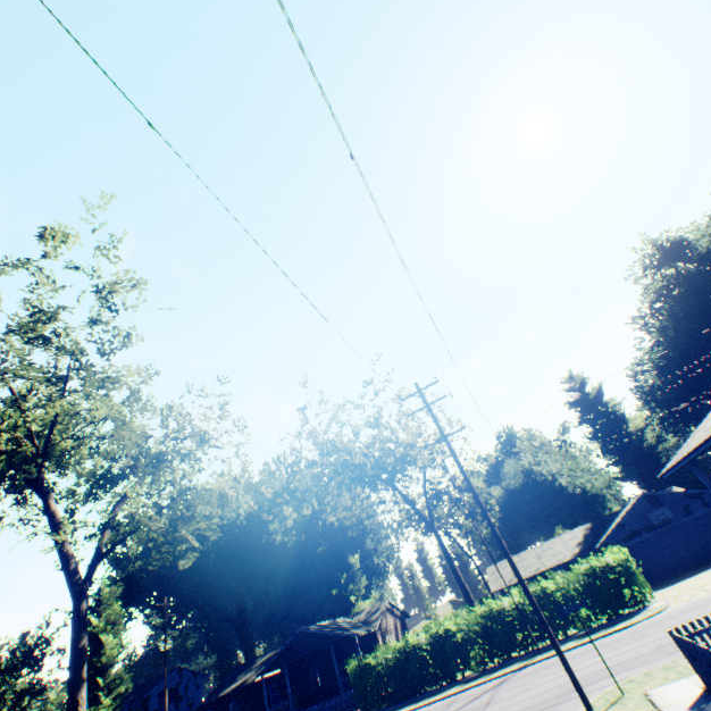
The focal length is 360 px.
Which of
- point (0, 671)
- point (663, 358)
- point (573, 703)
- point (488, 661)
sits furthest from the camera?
point (0, 671)

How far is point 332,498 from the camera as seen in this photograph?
59.9m

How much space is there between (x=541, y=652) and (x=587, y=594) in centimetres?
509

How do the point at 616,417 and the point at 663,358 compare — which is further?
the point at 616,417

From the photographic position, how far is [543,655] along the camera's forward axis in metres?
19.3

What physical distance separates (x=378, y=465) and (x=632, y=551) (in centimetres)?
2237

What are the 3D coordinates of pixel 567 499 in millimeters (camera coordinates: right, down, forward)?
(37004, 25317, 63558)

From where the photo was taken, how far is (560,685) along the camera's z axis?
546 inches

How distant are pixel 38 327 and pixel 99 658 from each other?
4389cm

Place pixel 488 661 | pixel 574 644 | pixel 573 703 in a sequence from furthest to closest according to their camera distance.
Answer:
1. pixel 488 661
2. pixel 574 644
3. pixel 573 703

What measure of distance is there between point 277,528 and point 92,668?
24615mm

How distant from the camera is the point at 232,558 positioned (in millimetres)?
59450

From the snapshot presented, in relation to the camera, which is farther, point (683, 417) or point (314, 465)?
point (683, 417)

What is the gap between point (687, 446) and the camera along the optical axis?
9.17 metres

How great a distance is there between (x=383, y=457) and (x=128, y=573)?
4999 centimetres

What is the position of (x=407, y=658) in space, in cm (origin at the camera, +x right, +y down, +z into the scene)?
(348, 2058, 2440)

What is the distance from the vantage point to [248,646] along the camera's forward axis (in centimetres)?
5892

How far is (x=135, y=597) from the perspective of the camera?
55367mm

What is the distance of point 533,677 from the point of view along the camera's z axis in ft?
54.3

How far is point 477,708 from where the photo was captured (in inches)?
609

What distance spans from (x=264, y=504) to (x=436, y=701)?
4970cm

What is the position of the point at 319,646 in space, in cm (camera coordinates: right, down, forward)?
(-329, 2662, 3275)

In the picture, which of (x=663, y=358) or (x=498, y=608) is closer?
(x=498, y=608)
